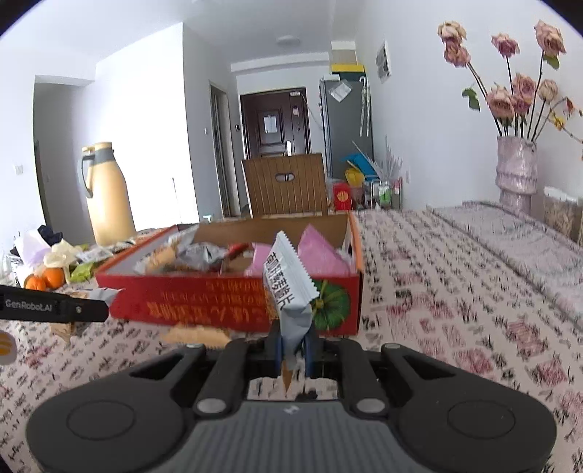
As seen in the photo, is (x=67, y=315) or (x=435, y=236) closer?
(x=67, y=315)

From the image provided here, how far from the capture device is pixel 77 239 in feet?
9.836

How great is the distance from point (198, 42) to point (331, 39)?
1766 millimetres

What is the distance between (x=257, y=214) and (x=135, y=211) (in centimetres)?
234.3

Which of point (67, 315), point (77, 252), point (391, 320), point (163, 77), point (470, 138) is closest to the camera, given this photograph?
point (67, 315)

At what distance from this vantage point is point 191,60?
2.323 meters

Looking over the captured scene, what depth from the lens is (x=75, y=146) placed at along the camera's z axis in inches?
97.08

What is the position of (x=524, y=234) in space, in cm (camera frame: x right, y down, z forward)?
(50.5, -6.1, 42.7)

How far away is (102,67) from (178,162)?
187.8cm

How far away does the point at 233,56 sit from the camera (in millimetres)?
3333

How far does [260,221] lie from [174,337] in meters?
0.284

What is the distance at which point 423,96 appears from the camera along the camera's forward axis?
1.233 m

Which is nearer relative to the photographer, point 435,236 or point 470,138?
point 435,236

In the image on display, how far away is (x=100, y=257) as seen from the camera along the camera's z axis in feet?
1.639

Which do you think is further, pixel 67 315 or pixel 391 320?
pixel 391 320

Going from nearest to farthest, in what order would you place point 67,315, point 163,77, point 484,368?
point 67,315 → point 484,368 → point 163,77

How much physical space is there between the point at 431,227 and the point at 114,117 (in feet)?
11.260

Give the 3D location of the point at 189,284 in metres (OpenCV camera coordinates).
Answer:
(-0.103, 0.022, 0.256)

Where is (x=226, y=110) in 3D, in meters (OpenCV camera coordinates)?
(-1.023, -2.367, 3.634)

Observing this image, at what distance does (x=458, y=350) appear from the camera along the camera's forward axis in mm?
210

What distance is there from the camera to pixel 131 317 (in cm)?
30.1

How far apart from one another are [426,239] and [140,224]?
3.191m

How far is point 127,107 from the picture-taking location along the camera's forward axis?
2311 mm
